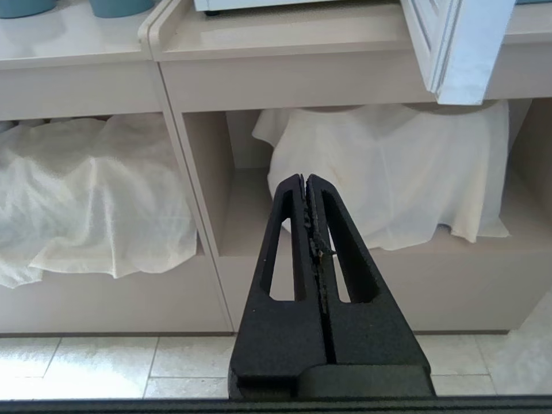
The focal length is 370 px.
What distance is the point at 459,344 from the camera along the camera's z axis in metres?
1.103

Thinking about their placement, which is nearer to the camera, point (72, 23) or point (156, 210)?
point (72, 23)

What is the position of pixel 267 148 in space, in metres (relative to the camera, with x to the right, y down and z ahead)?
(-0.026, -0.172, 1.080)

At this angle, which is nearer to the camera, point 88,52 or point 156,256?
point 88,52

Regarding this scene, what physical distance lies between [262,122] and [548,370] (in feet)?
3.450

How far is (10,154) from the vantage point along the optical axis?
0.876 metres

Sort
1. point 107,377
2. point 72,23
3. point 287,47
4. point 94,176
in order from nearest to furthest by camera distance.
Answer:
point 287,47 → point 72,23 → point 94,176 → point 107,377

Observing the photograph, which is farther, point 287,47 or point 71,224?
point 71,224

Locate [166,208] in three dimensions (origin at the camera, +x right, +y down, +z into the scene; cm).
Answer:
(-26.2, 0.3, 88.2)

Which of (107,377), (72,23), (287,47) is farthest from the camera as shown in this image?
(107,377)

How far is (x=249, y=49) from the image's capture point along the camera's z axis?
53.5cm

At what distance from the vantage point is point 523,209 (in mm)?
932

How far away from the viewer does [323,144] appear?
0.770 metres

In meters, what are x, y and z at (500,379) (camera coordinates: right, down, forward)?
(0.629, 0.483, 1.033)

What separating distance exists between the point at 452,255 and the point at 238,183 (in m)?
0.587

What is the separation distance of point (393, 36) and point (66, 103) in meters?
0.526

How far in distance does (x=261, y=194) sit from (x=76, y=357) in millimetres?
772

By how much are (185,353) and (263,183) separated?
0.568 m

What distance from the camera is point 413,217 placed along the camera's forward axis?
836 mm

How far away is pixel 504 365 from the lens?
1.055m

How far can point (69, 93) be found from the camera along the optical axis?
59.7cm

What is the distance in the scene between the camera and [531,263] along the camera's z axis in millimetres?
870

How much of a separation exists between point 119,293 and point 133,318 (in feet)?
0.420
